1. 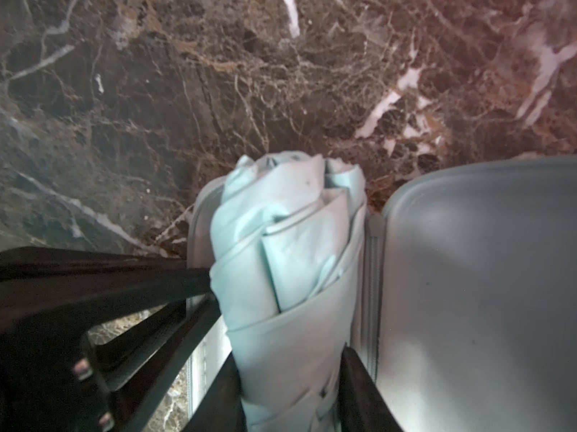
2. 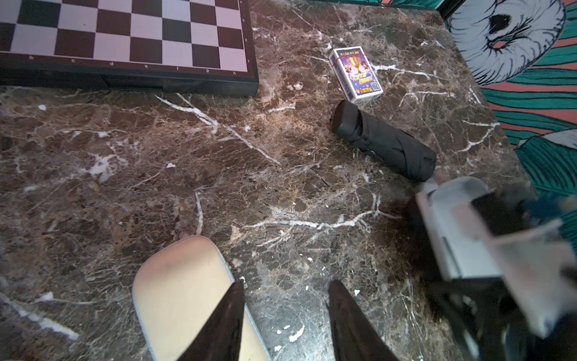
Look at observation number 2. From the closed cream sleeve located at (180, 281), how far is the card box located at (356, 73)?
35.9 cm

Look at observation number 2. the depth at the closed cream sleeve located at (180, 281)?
16.6 cm

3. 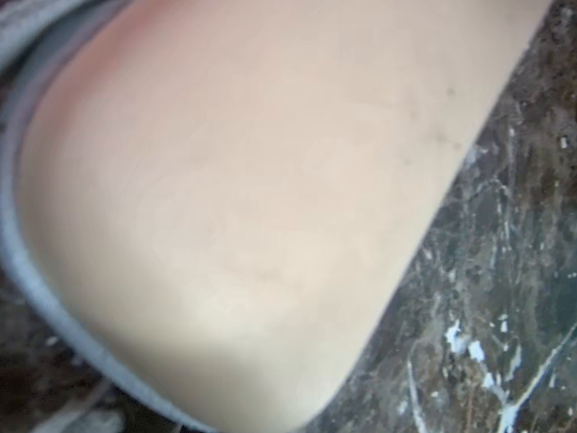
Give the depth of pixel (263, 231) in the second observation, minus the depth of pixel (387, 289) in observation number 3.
15.2 cm

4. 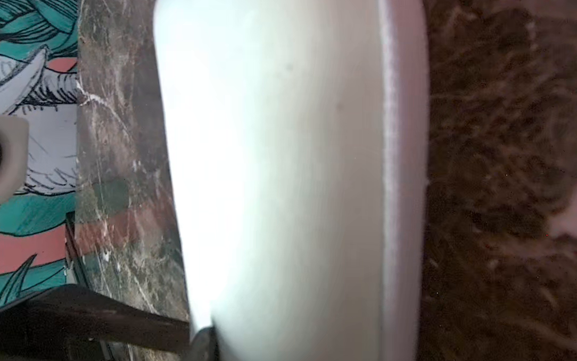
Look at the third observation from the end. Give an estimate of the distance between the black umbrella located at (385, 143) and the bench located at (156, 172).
29.1 cm

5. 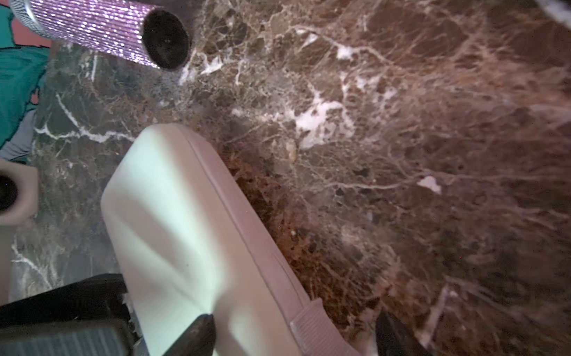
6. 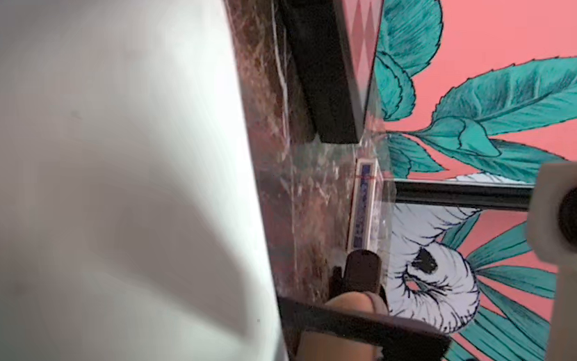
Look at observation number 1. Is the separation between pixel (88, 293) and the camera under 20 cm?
Yes

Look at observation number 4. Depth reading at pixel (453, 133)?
8.7 cm

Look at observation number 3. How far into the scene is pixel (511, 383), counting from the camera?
23.7 cm

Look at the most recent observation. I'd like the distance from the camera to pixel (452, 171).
89.8 cm

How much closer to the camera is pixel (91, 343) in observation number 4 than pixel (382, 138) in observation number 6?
53.9 cm

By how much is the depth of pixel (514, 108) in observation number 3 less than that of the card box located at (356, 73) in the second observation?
10.6 cm

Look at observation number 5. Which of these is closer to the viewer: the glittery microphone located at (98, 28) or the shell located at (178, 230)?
The shell

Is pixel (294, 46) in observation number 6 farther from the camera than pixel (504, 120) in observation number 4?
Yes

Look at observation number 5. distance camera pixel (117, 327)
8.1 cm

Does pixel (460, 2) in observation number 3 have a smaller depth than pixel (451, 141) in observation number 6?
Yes

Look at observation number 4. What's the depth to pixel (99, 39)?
30.2 cm

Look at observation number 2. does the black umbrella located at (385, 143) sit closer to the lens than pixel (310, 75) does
Yes

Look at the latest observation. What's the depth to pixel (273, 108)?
25.6 cm

